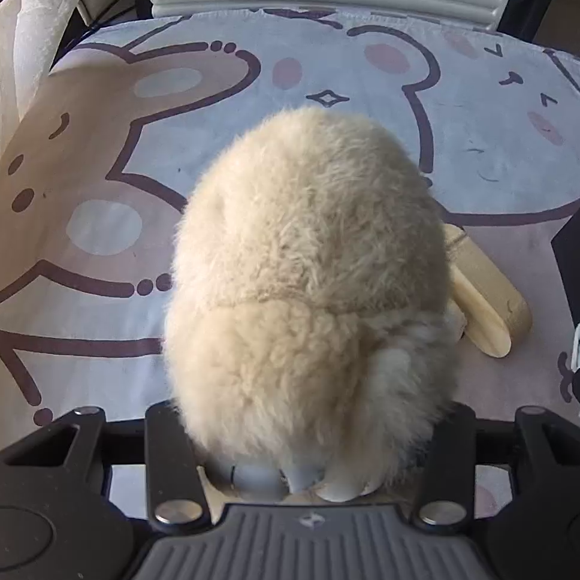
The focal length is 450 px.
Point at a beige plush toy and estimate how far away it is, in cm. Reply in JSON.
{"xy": [310, 344], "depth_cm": 8.8}
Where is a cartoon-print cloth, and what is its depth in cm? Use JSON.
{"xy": [513, 128], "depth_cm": 39.0}
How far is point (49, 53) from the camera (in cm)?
36.8
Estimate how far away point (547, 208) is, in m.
0.345
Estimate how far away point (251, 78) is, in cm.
39.4
